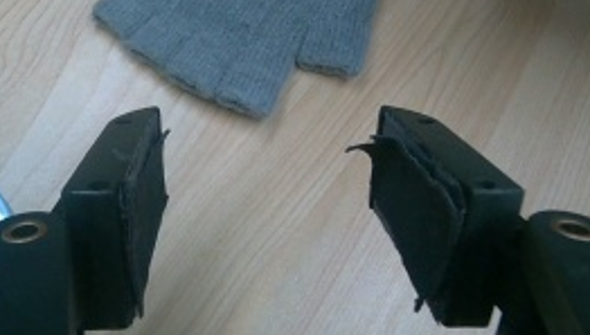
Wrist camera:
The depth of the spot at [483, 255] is 8.4 cm.
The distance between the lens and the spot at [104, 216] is 7.5 cm.
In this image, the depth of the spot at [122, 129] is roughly 9.7 cm.
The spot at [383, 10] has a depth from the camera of 24.7 cm.
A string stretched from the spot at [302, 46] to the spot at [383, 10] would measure 5.3 cm.
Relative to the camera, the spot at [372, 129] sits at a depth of 21.8 cm.
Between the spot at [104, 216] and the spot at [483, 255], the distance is 6.1 cm.
